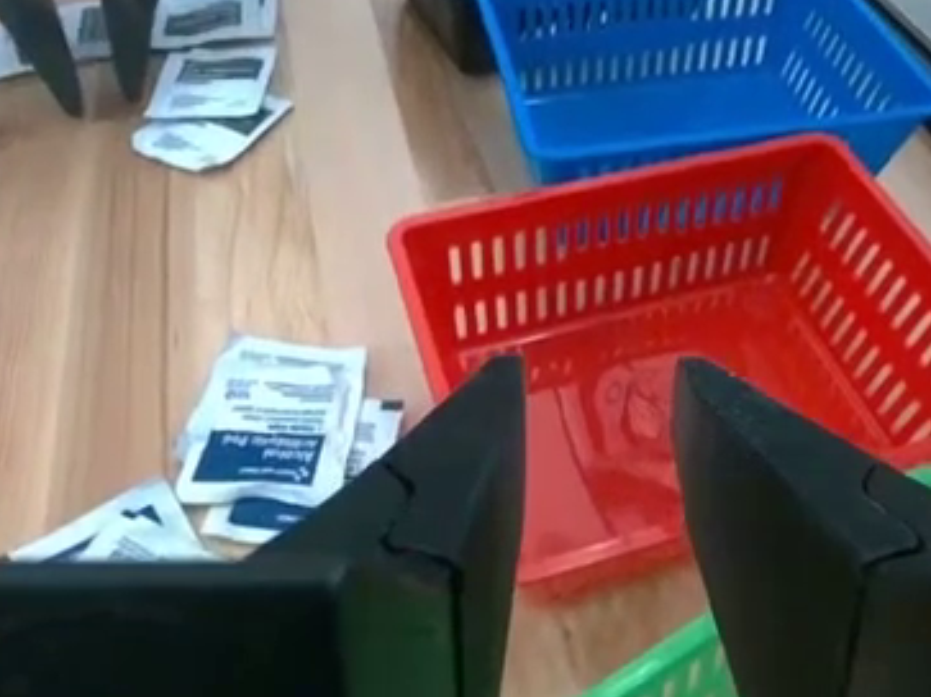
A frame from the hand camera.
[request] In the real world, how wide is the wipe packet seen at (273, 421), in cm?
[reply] 5.1cm
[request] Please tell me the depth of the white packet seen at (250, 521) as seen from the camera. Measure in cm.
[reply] 23.7cm
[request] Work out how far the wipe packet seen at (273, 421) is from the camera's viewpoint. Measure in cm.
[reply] 25.7cm
